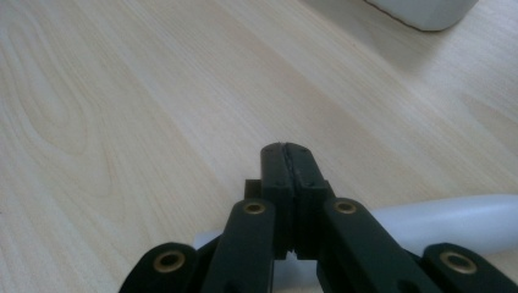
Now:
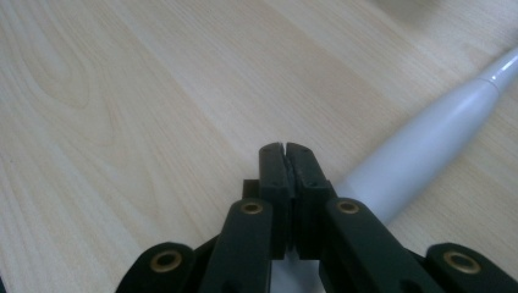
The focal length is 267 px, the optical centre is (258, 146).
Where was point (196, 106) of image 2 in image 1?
[197, 155]
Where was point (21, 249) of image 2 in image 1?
out of view
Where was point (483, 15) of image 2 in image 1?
[479, 65]
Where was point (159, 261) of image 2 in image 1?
on the gripper
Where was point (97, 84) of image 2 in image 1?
[95, 129]
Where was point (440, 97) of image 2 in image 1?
[442, 149]
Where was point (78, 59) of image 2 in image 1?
[77, 101]
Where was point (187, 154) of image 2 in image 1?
[187, 207]
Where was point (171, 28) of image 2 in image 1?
[173, 70]
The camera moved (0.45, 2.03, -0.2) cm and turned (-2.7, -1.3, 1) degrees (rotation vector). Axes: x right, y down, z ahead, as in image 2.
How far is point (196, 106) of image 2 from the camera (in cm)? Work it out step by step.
Same point in image 1: (197, 155)
Lens distortion: small
Corrected for the turn = (197, 155) rotated by (2.7, 1.3, -1) degrees = (203, 143)
Shift in y = 143 - 106 = 37 px
Pixels from centre = 143 - 146 = -3 px
Depth = (focal length * move down - pixels from centre * move ahead) / shift = (267 * 2.03 - (-3) * (-0.2)) / 37 = (542.01 - 0.6) / 37 = 541.41 / 37 = 14.6 cm
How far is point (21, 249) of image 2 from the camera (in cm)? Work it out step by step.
Same point in image 1: out of view, so can't triangulate
Estimated depth ≈ 11.5 cm
